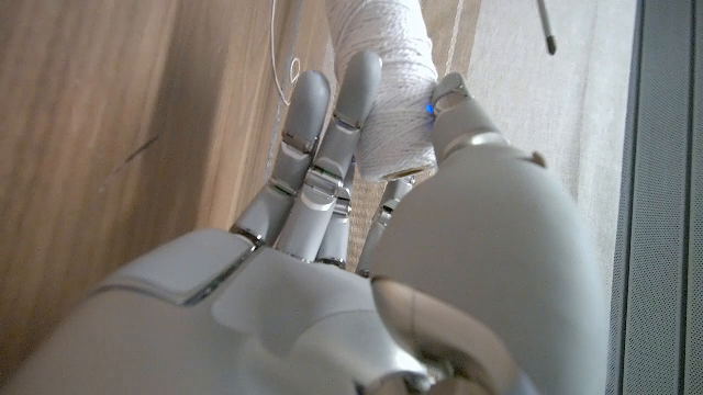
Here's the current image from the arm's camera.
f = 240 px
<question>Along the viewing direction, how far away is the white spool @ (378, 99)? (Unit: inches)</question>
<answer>4.3 in</answer>
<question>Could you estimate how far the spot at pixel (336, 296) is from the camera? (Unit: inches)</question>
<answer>2.6 in</answer>
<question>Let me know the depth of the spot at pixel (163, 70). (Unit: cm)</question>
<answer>12.3 cm</answer>
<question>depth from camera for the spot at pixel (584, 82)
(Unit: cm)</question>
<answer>62.7 cm</answer>
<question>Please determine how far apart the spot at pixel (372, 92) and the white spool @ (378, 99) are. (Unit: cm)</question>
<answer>0.7 cm</answer>
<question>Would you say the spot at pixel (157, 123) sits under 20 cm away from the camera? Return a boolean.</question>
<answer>true</answer>
